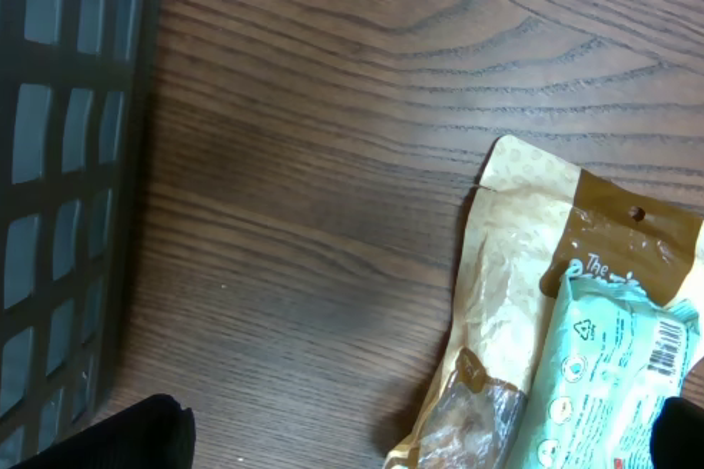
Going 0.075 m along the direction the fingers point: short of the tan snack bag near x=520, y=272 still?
Yep
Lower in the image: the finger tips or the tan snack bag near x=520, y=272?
The finger tips
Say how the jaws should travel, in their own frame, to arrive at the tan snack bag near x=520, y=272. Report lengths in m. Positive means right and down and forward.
[0.052, 0.027, 0.117]
